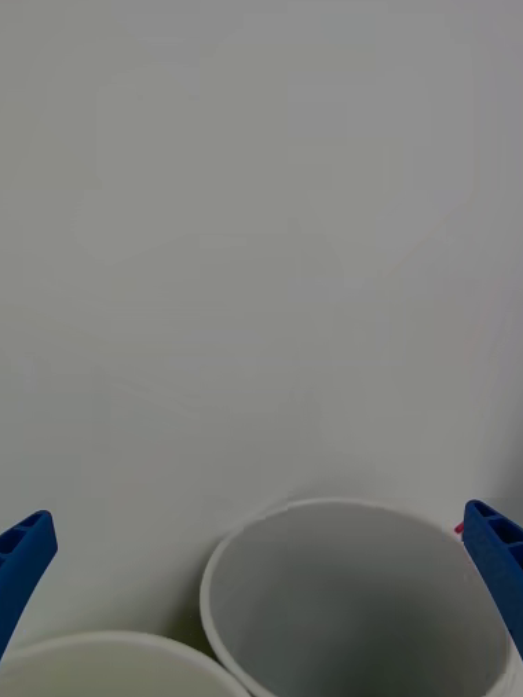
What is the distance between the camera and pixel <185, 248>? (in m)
0.321
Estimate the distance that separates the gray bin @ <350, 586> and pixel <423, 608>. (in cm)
6.3
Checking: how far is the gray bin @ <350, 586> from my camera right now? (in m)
0.458
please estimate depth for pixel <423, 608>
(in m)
0.424
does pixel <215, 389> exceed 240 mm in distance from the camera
yes
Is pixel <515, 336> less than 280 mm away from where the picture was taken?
no
